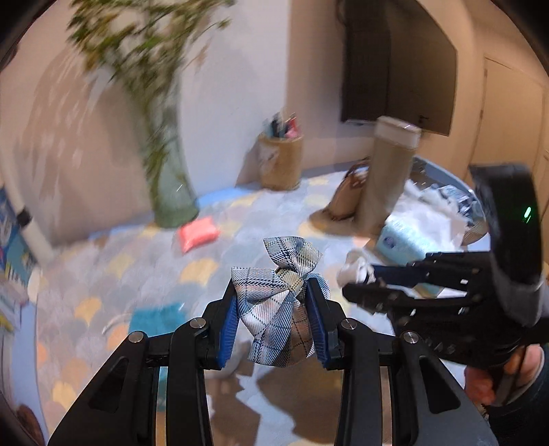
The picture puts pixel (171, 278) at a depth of 26.2 centimetres.
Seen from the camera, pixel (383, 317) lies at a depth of 21.8 centimetres.
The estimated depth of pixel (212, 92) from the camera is 32.9 centimetres.
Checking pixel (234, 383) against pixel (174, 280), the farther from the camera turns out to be pixel (174, 280).
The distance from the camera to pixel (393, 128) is 22.5 centimetres.
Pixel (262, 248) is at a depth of 31.1 centimetres.
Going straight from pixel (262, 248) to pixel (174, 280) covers 13.5 centimetres.
